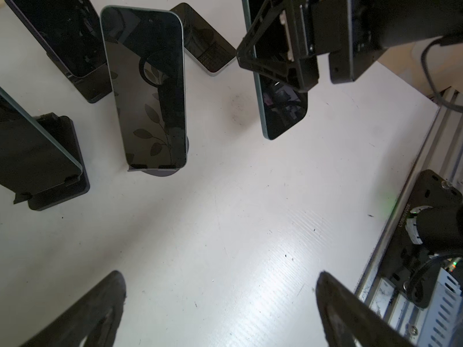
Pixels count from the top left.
Input: Should the gripper move down or up in the image to stay away from the phone located at x=143, y=34?
Output: down
Input: The black stand located at x=58, y=125: move left or right to align with the gripper?
Output: right
Input: where is the phone located at x=143, y=34 relative to the black stand located at x=58, y=125 in camera left/right, up/down, forward/back terms? [cm]
Output: 16.0cm to the right, 5.5cm up and 9.9cm back
